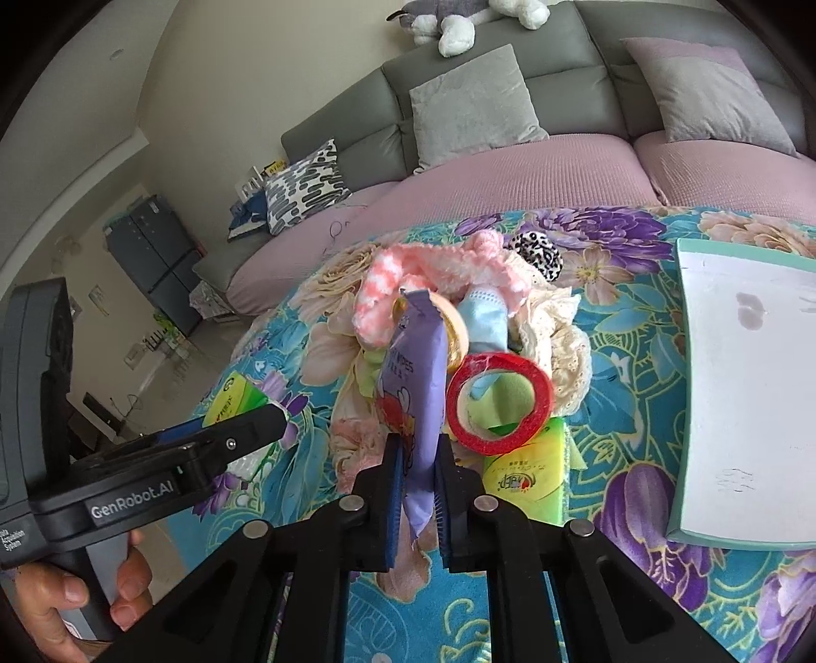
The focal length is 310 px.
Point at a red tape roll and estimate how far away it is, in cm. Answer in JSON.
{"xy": [474, 364], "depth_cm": 16.2}
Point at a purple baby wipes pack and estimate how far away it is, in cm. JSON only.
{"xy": [414, 366], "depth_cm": 10.6}
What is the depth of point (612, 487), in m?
0.139
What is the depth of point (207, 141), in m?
1.665
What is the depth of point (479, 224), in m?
0.406
